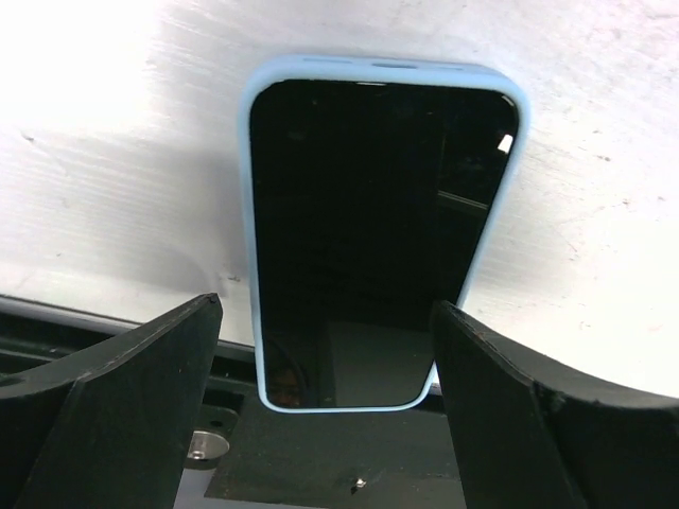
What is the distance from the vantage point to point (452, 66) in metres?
0.105

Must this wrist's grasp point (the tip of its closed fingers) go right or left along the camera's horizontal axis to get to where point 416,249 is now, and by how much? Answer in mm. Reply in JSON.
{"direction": "right", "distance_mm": 30}

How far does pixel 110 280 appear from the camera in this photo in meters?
0.151

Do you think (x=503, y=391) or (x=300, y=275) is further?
(x=300, y=275)

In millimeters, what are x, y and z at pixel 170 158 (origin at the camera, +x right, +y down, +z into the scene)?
(-49, -29, 121)

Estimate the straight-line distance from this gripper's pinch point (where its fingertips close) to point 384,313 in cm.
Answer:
2.3

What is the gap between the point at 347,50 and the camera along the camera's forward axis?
0.343ft

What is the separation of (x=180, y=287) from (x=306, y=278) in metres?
0.050

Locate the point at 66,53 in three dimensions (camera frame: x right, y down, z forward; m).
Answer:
(-0.067, -0.051, 0.102)

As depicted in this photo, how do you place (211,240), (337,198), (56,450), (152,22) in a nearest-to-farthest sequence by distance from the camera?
(56,450) < (152,22) < (337,198) < (211,240)

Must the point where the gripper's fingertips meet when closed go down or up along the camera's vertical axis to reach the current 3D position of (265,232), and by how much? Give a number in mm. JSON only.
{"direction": "up", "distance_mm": 25}

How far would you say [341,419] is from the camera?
8.55 inches

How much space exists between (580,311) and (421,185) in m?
0.103

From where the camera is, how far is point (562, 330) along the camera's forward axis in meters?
0.181

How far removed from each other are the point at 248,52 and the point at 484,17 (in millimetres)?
59

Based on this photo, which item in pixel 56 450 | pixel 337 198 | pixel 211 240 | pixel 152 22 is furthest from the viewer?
pixel 211 240

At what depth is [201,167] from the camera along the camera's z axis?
123mm

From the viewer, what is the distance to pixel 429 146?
112 millimetres

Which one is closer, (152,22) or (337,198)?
(152,22)

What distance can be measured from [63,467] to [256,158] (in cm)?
7.9

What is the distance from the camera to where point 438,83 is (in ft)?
0.333

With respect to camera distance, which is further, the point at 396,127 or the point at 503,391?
the point at 396,127

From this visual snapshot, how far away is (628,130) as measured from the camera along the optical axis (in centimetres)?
12.1

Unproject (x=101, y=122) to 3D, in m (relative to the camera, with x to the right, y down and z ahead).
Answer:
(-0.065, -0.038, 0.113)

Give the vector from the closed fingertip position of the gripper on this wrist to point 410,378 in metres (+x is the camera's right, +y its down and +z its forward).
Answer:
(0.036, 0.034, 0.028)

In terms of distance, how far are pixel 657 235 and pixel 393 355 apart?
4.15 inches

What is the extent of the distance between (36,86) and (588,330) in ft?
0.709
